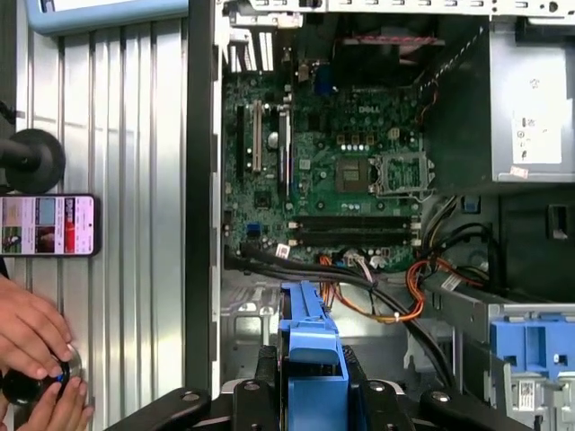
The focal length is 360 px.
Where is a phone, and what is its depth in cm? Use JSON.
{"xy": [49, 225], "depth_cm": 43.8}
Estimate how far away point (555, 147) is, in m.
0.304
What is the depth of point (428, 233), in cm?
43.6
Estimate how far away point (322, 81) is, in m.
0.431
